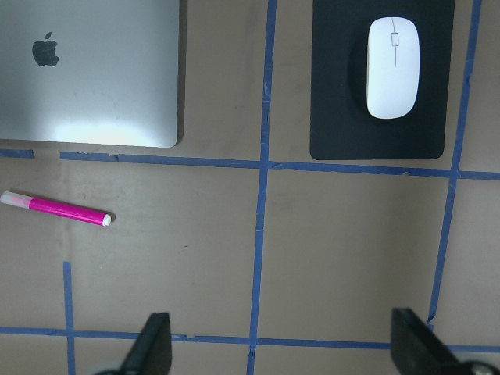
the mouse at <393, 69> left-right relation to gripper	Right
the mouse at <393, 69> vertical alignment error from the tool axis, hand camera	Up 16.7 cm
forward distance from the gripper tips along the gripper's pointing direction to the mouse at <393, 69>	26.1 cm
